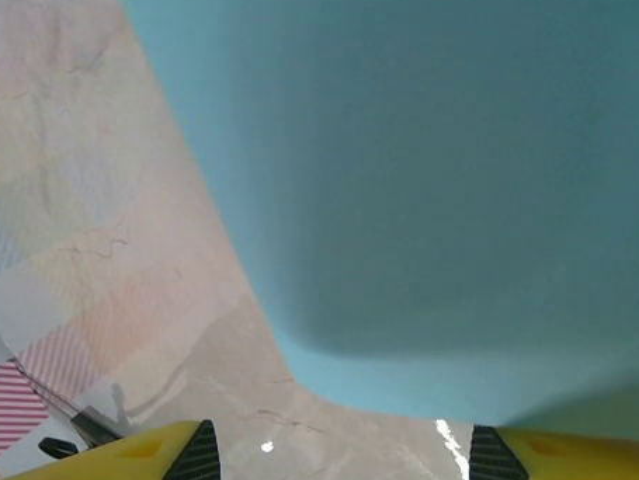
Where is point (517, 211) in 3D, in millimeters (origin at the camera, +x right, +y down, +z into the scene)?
(25, -4, 69)

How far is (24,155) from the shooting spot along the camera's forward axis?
19.2 cm

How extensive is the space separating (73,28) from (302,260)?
0.072 m

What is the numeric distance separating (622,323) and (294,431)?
4.48 inches

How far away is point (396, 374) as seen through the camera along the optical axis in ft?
0.353

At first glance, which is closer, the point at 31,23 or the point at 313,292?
the point at 313,292

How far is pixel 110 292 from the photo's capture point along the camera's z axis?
21.2cm

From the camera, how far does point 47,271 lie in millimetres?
265

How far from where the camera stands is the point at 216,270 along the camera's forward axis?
0.137 meters

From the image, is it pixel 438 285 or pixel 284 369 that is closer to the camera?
pixel 438 285

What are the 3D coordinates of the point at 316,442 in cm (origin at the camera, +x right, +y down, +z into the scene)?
(-0.1, 5.7, 15.4)

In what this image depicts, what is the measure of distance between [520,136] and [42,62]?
0.413 feet

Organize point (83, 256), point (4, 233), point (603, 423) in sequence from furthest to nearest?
point (4, 233) → point (83, 256) → point (603, 423)

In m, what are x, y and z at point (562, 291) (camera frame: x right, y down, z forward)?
(0.031, 0.007, 0.070)

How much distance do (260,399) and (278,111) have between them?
103mm

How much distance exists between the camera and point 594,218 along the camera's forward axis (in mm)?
62

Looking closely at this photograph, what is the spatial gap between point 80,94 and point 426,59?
0.100 meters

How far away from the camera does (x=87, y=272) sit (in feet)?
0.711

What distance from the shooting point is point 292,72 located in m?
0.082

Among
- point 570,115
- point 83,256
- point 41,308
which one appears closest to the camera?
point 570,115

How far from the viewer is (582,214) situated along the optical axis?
6.3cm

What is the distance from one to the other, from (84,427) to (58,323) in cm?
17.3
